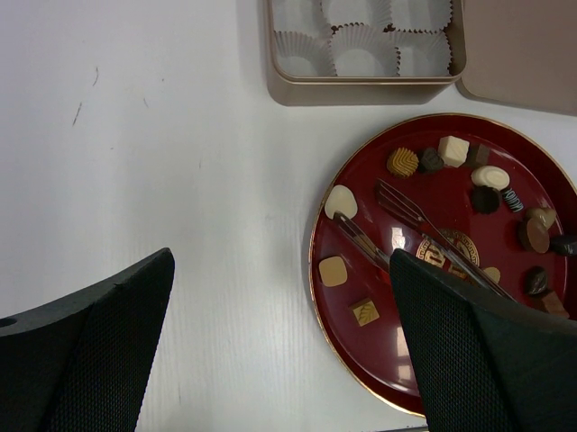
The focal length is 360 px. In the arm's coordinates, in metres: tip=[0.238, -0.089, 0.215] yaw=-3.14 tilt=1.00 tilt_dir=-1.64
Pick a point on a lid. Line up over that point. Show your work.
Lid: pixel (519, 40)
Spot straight below the gripper: (261, 259)
Gap right in the picture: about 0.287 m
Gap up in the picture: about 0.244 m
Picture right, in the arm's axes = (cos(yaw), sin(yaw)) = (cos(-3.14), sin(-3.14)) = (-1.000, -0.002)
Picture up, in the arm's axes = (-sin(yaw), cos(yaw)) = (0.002, -1.000)
Move = gap right * picture right + gap up * picture up = 0.287 * (-1.000, -0.002) + 0.244 * (0.002, -1.000) = (-0.287, -0.245) m
New position = tip + move = (0.238, -0.089) + (-0.287, -0.245) = (-0.049, -0.334) m
Distance to move = sqrt((-0.287)^2 + (-0.245)^2) = 0.377 m
Lined up before moving (within 0.02 m)? 0.377 >= 0.02, so no
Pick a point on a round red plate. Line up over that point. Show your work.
Round red plate: pixel (373, 351)
Spot straight below the gripper: (261, 259)
Gap right in the picture: about 0.111 m
Gap up in the picture: about -0.090 m
Picture right, in the arm's axes = (cos(yaw), sin(yaw)) = (cos(-3.14), sin(-3.14)) = (-1.000, -0.002)
Picture up, in the arm's axes = (-sin(yaw), cos(yaw)) = (0.002, -1.000)
Move = gap right * picture right + gap up * picture up = 0.111 * (-1.000, -0.002) + (-0.090) * (0.002, -1.000) = (-0.111, 0.090) m
New position = tip + move = (0.238, -0.089) + (-0.111, 0.090) = (0.127, 0.001) m
Distance to move = sqrt((-0.111)^2 + 0.090^2) = 0.143 m
Lined up before moving (within 0.02 m)? 0.143 >= 0.02, so no
